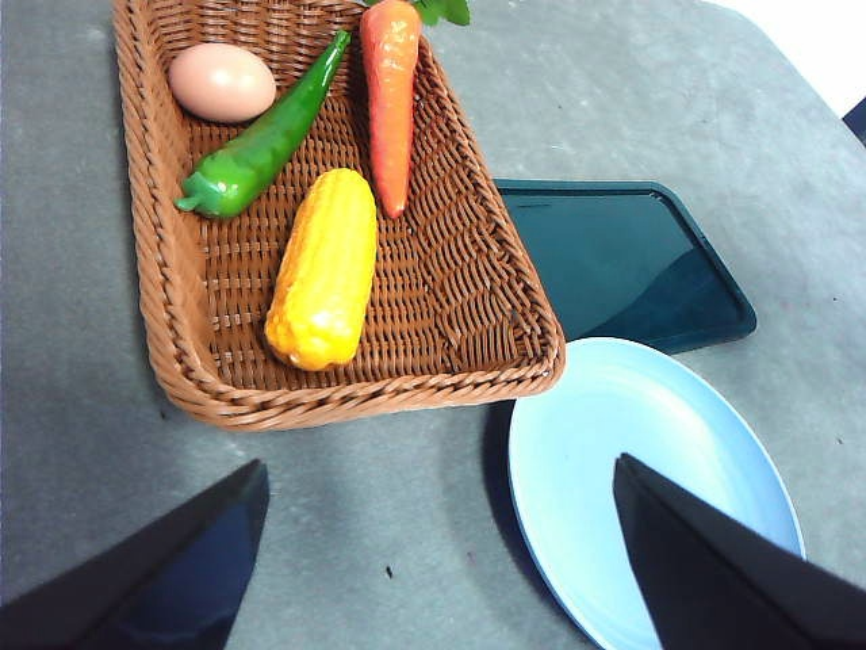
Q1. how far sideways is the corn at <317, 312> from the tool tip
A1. 5.8 centimeters left, roughly.

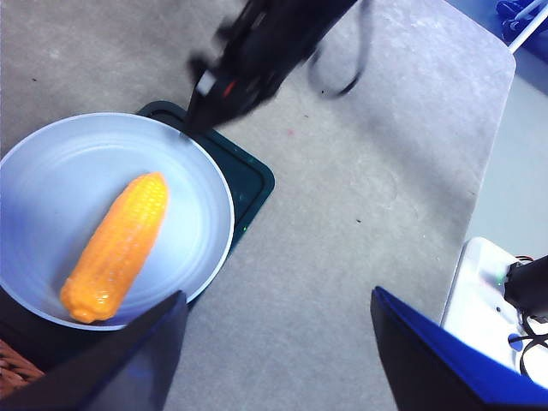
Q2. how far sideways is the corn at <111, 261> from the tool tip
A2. 13.1 centimeters left, roughly.

